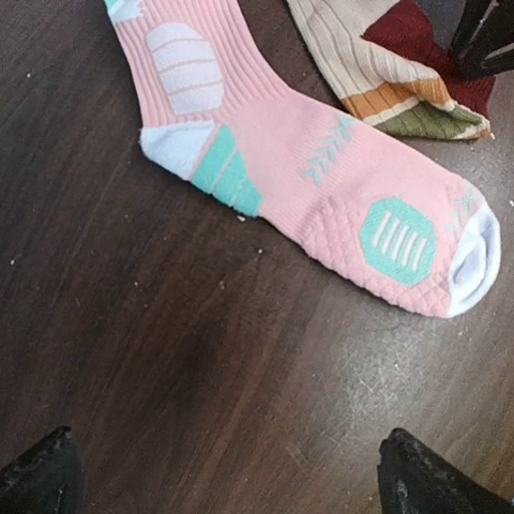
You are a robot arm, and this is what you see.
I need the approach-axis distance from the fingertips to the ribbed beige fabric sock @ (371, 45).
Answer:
177 mm.
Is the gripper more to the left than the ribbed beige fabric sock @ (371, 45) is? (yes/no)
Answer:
Yes.
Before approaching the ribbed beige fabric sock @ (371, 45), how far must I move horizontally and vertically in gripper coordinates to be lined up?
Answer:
Right 93 mm and up 140 mm.
